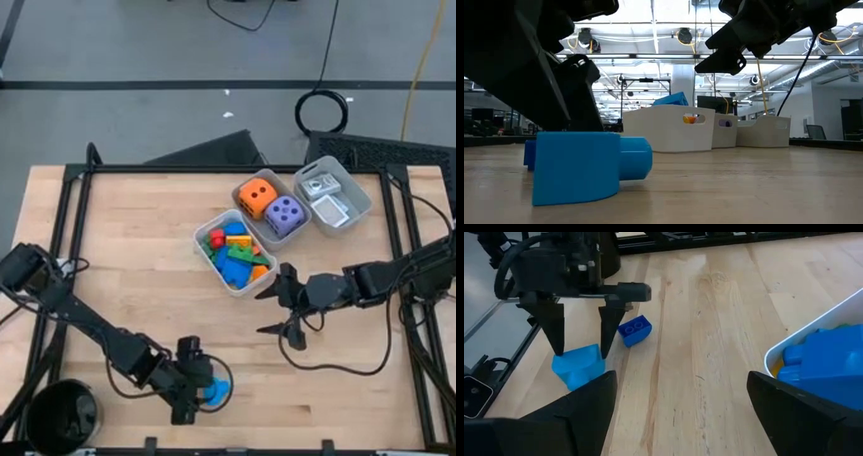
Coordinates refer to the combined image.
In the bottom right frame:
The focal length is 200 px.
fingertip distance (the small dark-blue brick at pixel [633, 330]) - 210 mm.
